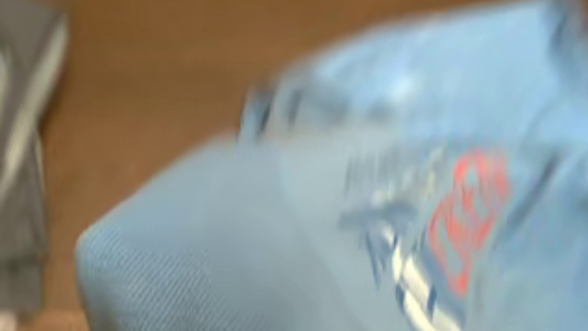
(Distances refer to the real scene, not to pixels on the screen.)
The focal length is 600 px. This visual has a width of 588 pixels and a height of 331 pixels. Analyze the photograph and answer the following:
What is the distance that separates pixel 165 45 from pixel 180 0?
4.9cm

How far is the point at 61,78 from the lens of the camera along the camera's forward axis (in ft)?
1.637

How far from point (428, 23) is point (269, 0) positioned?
0.145 metres

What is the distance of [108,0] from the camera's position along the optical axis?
537 millimetres

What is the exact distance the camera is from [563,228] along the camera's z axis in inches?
20.19

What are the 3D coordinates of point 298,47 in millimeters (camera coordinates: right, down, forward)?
(2, -105, 559)

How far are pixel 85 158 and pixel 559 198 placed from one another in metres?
0.390

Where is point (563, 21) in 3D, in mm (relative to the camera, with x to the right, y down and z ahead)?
(251, -134, 623)

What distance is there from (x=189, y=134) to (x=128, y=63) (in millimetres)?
84

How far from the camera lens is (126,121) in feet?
1.628

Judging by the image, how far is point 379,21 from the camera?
58.8 centimetres

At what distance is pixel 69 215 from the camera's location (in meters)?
0.455

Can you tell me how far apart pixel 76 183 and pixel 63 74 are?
101 millimetres

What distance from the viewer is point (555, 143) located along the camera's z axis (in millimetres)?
560

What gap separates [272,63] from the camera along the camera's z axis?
0.547 meters

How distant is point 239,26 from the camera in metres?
0.554

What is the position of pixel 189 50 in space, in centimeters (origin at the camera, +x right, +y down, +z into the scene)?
(-9.3, -10.0, 53.5)

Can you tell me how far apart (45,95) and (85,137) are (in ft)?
0.232
